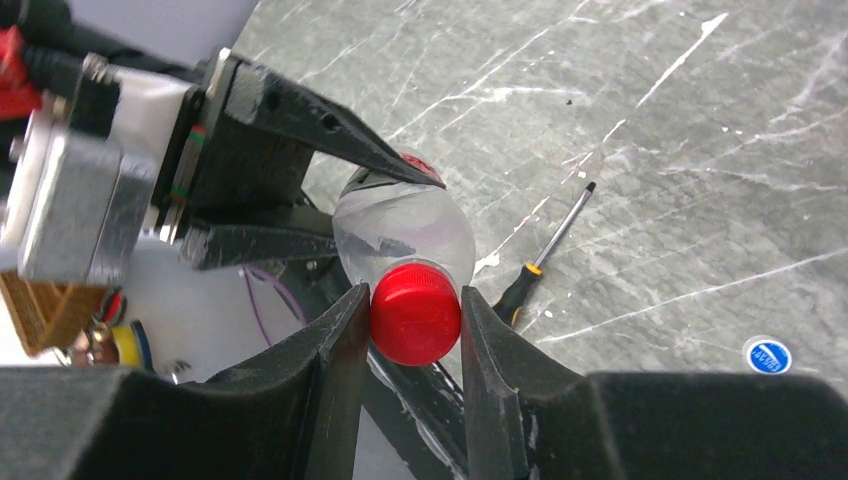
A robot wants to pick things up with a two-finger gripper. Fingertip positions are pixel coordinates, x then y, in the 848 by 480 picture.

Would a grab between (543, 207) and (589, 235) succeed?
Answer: No

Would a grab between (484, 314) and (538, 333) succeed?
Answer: No

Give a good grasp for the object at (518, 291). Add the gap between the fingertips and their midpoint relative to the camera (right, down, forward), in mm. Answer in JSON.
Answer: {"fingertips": [[518, 265], [546, 283]], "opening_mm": 33, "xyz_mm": [102, 37, 441]}

